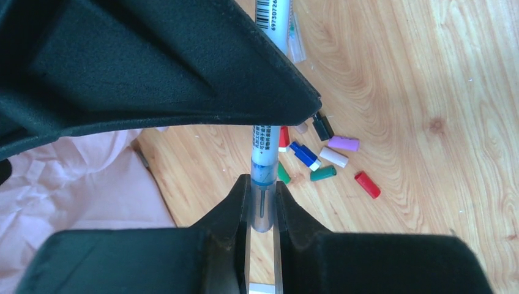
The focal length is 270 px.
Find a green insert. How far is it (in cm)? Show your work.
Position in the image: (327, 171)
Edges: (310, 177), (335, 169)
Size in pixels = sqrt((335 - 310)^2 + (177 - 169)^2) = 26 px
Actual size ≈ 3.2 cm
Distance = focal length * actual size / size in pixels = 270 * 3.2 / 26 = 33.2 cm
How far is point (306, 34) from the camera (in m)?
0.25
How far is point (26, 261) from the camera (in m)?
0.35
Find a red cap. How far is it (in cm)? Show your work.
Position in the image: (363, 179)
Edges: (358, 174), (378, 195)
Size in pixels = sqrt((378 - 358)^2 + (195 - 174)^2) = 29 px
Actual size ≈ 3.2 cm
Distance = focal length * actual size / size in pixels = 270 * 3.2 / 29 = 29.8 cm
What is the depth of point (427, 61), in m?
0.21
